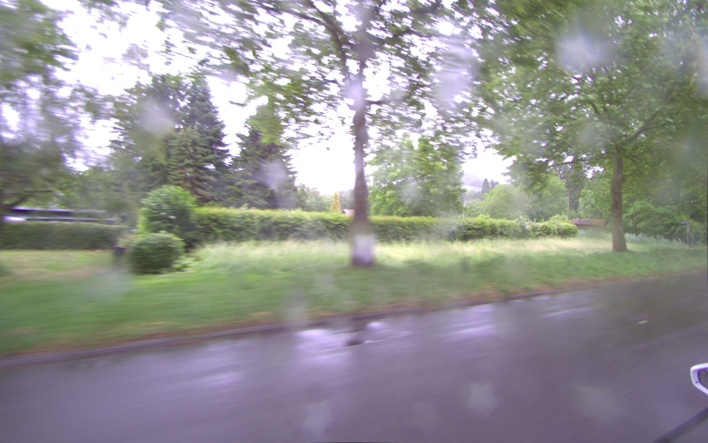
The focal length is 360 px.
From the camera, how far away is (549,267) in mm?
10506

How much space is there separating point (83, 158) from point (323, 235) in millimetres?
14194

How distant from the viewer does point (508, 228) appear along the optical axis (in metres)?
34.9

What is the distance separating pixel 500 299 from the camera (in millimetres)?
7498

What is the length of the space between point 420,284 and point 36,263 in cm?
1816

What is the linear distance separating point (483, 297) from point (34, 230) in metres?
25.8

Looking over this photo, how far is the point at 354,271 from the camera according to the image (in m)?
8.51

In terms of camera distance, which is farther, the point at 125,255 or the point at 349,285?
the point at 125,255

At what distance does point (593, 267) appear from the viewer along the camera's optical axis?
10.9m

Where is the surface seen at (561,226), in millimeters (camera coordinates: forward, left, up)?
(45085, -25475, -226)

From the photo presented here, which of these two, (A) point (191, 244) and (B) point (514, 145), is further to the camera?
(A) point (191, 244)

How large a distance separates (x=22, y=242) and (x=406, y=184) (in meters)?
26.2

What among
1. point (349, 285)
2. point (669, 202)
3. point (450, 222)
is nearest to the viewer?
point (349, 285)

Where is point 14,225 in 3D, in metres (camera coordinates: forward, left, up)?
(20.92, 19.75, -0.07)

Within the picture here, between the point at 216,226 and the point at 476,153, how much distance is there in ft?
49.5

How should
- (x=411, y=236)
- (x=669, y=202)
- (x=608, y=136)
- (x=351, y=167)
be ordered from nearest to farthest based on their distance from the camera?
(x=351, y=167)
(x=608, y=136)
(x=411, y=236)
(x=669, y=202)

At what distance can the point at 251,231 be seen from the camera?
885 inches

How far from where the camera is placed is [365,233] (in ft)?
32.7

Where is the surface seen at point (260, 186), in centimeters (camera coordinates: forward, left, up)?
(4218, 1124, 417)

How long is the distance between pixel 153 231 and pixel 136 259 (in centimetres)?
390

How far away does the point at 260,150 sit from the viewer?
40.0 metres

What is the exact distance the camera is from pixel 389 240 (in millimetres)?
27568
